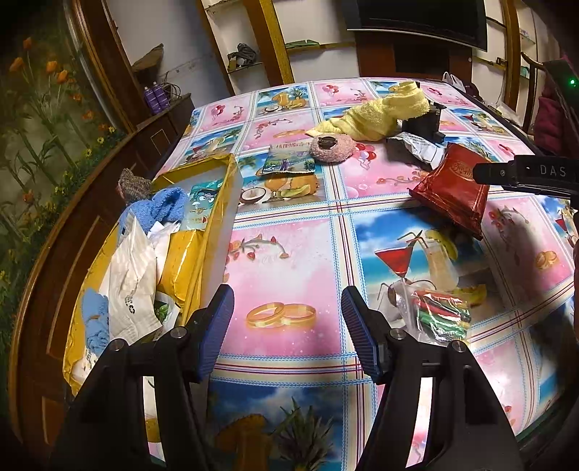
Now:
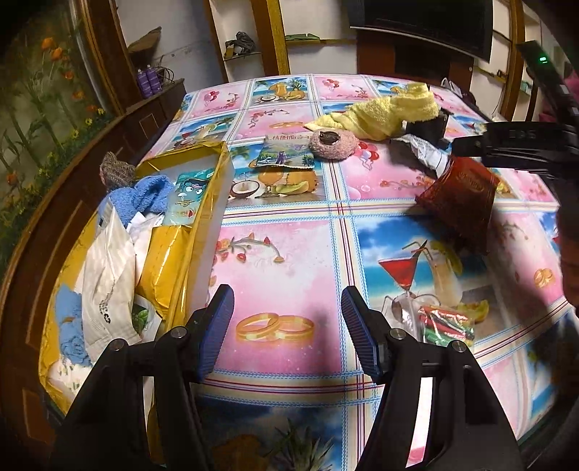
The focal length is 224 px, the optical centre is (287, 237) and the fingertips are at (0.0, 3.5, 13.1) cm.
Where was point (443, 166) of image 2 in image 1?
[439, 159]
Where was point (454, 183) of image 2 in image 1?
[448, 174]
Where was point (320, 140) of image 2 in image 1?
[319, 145]
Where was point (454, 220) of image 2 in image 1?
[449, 210]
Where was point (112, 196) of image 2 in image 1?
[132, 208]
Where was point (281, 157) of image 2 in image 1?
[285, 164]
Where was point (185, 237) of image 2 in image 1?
[199, 240]
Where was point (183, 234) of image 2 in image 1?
[198, 237]
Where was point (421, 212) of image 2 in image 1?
[416, 205]
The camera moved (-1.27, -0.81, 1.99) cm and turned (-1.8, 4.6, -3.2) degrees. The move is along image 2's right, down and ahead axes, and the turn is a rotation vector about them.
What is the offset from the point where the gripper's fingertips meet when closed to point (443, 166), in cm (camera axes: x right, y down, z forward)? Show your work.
Match in image 1: (439, 159)
Lens distortion: too large to triangulate
Depth ≈ 20.8 cm
Right of the camera ≈ 18.6 cm
Down from the camera ≈ -8.4 cm
Offset = (right, down, depth) - fingertips = (18.6, -8.4, 20.8) - (0.0, 3.5, 13.1) = (18.6, -11.9, 7.7) cm
Would the fingertips close on that exact spot? no
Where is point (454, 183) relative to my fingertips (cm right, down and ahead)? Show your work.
Match in image 1: (448, 174)
Lens distortion: too large to triangulate
Depth ≈ 17.5 cm
Right of the camera ≈ 17.0 cm
Down from the camera ≈ -5.5 cm
Offset = (right, down, depth) - fingertips = (17.0, -5.5, 17.5) - (0.0, 3.5, 13.1) = (17.0, -9.0, 4.4) cm
Would the fingertips close on that exact spot? no
